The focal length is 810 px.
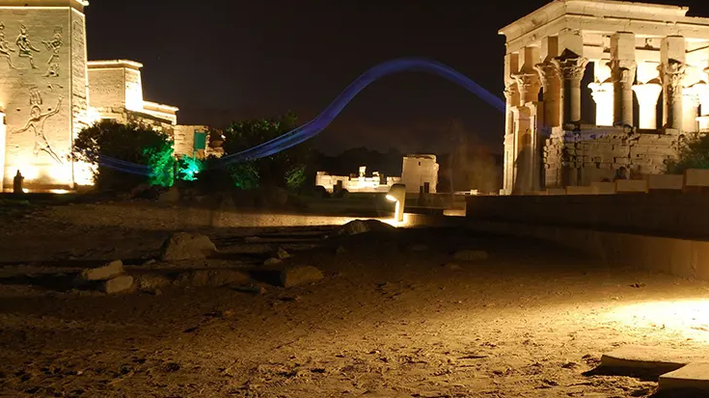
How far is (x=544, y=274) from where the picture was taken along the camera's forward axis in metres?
11.2

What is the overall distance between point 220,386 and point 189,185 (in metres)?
36.7

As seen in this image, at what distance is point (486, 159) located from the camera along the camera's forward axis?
66500mm

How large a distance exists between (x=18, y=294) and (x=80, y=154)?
32.5 meters

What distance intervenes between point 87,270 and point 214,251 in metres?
3.05

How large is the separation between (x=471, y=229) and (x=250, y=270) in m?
7.03

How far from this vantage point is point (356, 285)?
433 inches

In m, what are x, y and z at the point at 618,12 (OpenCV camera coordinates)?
(11.11, -7.86, 33.10)

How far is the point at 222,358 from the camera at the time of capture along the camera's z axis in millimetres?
6956

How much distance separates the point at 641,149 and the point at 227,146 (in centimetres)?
2442

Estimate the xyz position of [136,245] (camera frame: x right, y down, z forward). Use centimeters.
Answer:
(-483, 102, 1843)

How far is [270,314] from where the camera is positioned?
9378 mm

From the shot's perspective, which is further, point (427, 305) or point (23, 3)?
point (23, 3)

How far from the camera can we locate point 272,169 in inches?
1817

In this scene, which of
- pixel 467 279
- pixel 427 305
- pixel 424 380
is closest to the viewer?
pixel 424 380

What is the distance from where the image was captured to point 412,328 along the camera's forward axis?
7.88m

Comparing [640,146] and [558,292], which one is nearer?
[558,292]

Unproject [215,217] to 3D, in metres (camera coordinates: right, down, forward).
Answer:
(-4.55, 0.59, 27.06)

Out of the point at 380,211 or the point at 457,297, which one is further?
the point at 380,211

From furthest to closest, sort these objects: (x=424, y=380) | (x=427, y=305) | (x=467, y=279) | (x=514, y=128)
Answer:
1. (x=514, y=128)
2. (x=467, y=279)
3. (x=427, y=305)
4. (x=424, y=380)

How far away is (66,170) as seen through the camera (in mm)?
42737

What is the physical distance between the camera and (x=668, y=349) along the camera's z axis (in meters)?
5.47

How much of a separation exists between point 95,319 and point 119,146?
33916 millimetres
